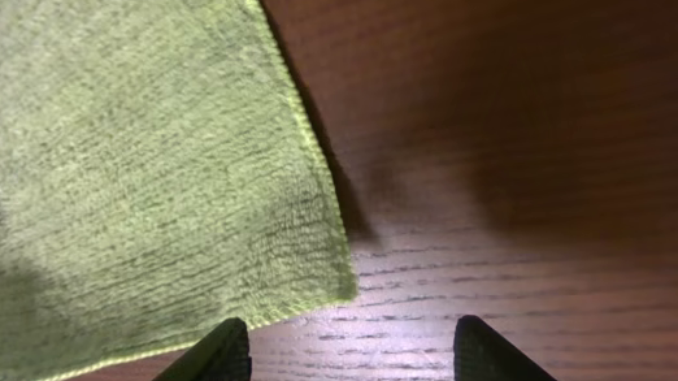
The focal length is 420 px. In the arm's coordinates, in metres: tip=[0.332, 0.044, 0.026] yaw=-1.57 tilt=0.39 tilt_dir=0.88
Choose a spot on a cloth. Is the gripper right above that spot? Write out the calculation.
Cloth: pixel (138, 223)
Where the gripper would land: (385, 285)
Gap right in the picture: about -0.094 m
Gap up in the picture: about 0.012 m
Picture right, in the arm's axes = (cos(yaw), sin(yaw)) = (cos(-1.57), sin(-1.57)) = (0.001, -1.000)
Picture up, in the arm's axes = (-sin(yaw), cos(yaw)) = (1.000, 0.001)
Move = gap right * picture right + gap up * picture up = -0.094 * (0.001, -1.000) + 0.012 * (1.000, 0.001) = (0.012, 0.094) m
Target = tip + move = (0.332, 0.044) + (0.012, 0.094) = (0.344, 0.138) m
Distance to move = sqrt(0.012^2 + 0.094^2) = 0.095 m
Lined up (within 0.02 m)? 0.095 >= 0.02, so no
